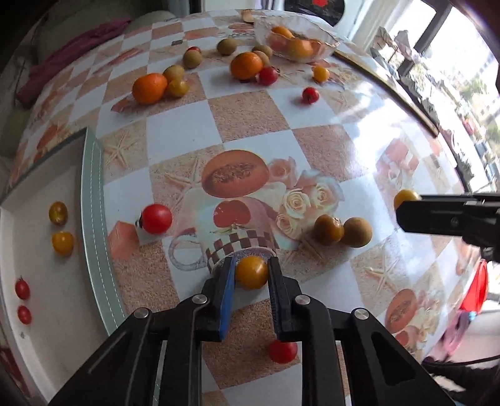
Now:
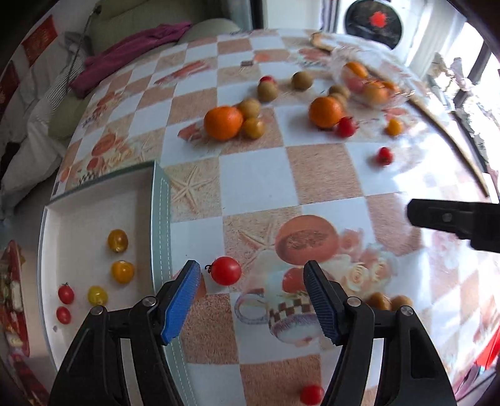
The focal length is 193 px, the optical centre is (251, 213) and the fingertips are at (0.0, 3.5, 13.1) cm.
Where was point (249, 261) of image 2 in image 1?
[177, 202]
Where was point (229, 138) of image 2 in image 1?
[155, 100]
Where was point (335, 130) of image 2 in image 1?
[258, 80]
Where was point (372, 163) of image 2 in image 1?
[297, 103]
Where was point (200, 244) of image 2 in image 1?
[130, 196]
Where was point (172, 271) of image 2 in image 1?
[106, 231]
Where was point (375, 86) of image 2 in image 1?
[298, 41]
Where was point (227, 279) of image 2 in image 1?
[158, 226]
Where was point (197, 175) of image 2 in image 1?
[127, 137]
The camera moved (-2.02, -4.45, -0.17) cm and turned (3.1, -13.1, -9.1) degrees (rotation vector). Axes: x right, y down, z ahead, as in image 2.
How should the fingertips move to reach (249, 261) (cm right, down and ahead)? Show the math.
Match in image 1: (177, 202)
Lens distortion: small
Corrected for the turn = (177, 202) rotated by (-3.1, 13.1, 9.1) degrees = (226, 205)
Disparity in y = 205 - 261 = -56 px
Pixels from centre = 205 - 213 = -8 px
Depth = (focal length × move down - pixels from centre × move ahead) / disparity = (193 × (-4.45) - (-8) × (-0.17)) / (-56) = (-858.85 - 1.36) / (-56) = -860.21 / (-56) = 15.4 cm
Right of the camera ≈ -0.2 cm
Down from the camera ≈ 4.0 cm
Offset = (right, down, depth) - fingertips = (-0.2, 4.0, 15.4) - (0.0, 3.5, 13.1) = (-0.2, 0.5, 2.3) cm
Would closing now pinch that exact spot? no
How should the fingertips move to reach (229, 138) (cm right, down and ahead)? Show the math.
Match in image 1: (155, 100)
Lens distortion: too large to triangulate
Estimated depth ≈ 18.0 cm
Right of the camera ≈ -2.2 cm
Down from the camera ≈ -7.4 cm
Offset = (right, down, depth) - fingertips = (-2.2, -7.4, 18.0) - (0.0, 3.5, 13.1) = (-2.2, -10.9, 4.9) cm
Would closing now pinch that exact spot? no
